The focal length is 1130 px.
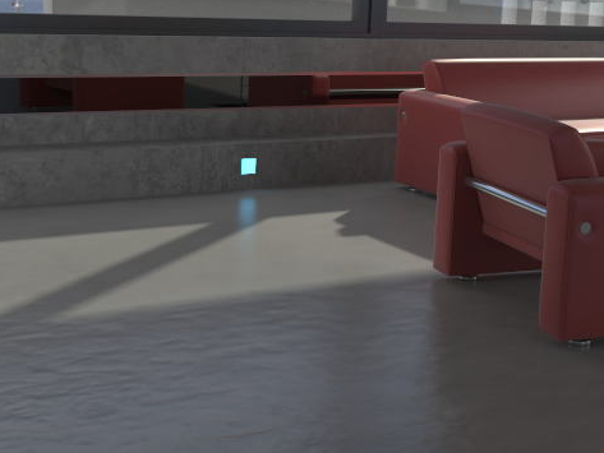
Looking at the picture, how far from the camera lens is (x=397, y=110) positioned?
27.3 ft

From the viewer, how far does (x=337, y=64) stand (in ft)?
26.1

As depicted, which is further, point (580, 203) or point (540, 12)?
point (540, 12)

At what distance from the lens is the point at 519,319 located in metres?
4.87

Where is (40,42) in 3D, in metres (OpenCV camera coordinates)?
(-1.57, -1.11, 6.92)

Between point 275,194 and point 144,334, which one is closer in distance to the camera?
point 144,334

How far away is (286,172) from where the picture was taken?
7.59 metres

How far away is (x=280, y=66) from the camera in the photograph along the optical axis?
25.4 feet

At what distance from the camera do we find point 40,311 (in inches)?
189

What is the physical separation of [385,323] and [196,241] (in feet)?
5.21

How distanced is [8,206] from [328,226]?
1859 millimetres

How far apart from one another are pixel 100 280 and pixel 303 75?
3014 millimetres

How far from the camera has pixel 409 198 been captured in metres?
7.35

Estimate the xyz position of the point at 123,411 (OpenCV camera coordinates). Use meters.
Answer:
(-0.58, 0.60, 3.80)

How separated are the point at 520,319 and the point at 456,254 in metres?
0.59

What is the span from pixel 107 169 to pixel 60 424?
11.3 feet

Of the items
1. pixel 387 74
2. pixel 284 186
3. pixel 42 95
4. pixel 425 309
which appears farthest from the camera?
pixel 387 74

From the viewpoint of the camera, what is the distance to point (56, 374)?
411 centimetres

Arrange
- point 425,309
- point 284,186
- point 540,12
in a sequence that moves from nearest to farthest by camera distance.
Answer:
1. point 425,309
2. point 284,186
3. point 540,12

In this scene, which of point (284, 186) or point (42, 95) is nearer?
point (42, 95)

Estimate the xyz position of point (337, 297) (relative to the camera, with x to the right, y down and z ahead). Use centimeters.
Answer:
(16, 32, 512)

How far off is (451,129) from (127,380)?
11.6 feet

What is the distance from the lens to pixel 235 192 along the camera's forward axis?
24.1 feet
